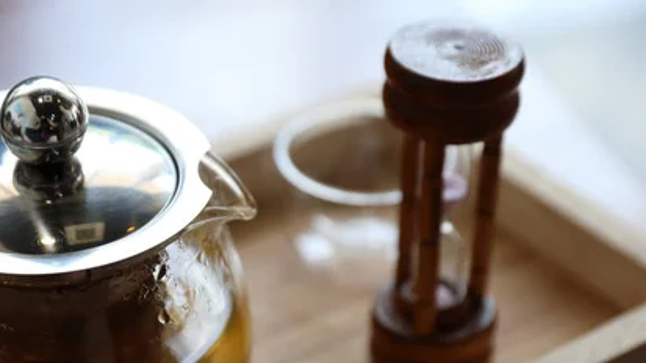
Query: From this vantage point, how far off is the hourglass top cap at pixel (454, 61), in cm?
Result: 58.2
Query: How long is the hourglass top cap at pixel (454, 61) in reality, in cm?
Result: 4.3
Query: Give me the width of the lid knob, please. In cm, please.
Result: 2.5
